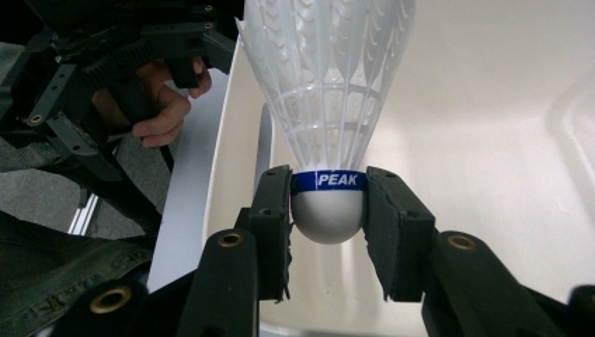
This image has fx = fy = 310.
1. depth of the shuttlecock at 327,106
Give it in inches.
Around 3.1 inches.
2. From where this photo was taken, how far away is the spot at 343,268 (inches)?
The camera is 9.3 inches from the spot at 343,268.
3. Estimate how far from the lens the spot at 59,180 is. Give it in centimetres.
Roughly 136.4 centimetres from the viewpoint.
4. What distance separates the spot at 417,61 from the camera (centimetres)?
I'd say 22.3 centimetres.
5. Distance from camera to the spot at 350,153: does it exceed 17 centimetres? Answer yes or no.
No.
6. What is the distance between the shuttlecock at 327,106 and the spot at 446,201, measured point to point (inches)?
It's about 8.0 inches.
